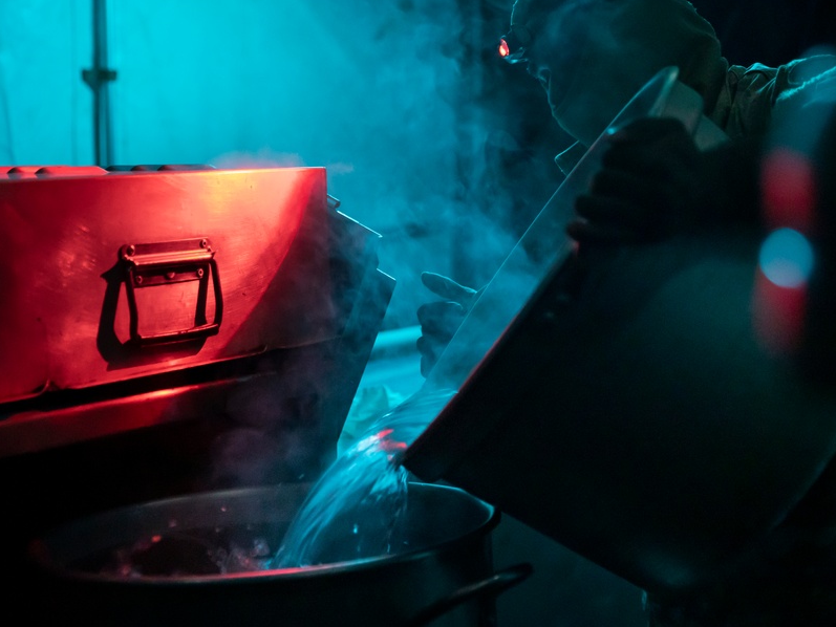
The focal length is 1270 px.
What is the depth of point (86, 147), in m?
2.044
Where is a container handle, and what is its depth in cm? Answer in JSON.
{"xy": [472, 593], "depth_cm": 116.5}
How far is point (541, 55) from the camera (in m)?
1.570
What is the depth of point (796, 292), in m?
1.117
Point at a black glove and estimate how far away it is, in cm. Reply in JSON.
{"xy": [665, 185], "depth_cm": 105.5}
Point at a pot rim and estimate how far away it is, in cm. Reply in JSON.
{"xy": [254, 578], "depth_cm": 109.0}
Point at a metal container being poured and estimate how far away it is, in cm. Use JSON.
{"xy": [629, 391], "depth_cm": 109.0}
